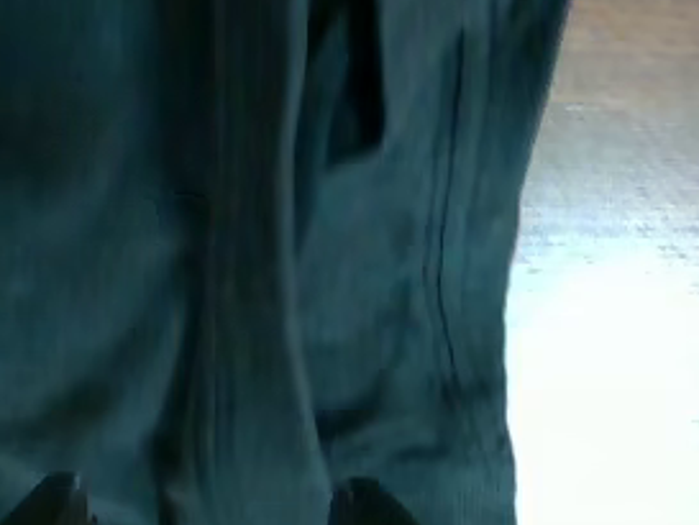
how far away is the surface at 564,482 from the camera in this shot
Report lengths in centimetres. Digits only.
24.7
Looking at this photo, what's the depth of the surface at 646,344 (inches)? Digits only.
9.3
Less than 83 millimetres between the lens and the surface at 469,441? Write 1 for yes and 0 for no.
0
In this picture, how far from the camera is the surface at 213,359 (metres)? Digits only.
0.164
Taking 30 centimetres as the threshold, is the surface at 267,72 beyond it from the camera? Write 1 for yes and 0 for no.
0
